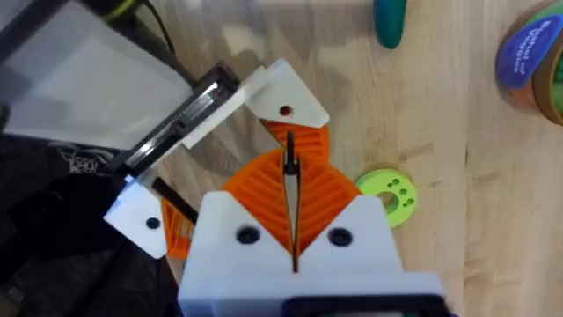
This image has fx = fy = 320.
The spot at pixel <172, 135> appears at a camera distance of 8.2 in.
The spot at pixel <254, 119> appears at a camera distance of 16.0 in.
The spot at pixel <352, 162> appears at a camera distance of 16.9 in.
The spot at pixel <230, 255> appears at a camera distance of 5.1 in.
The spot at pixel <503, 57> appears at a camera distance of 14.3 in.
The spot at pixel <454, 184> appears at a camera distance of 17.5 in.
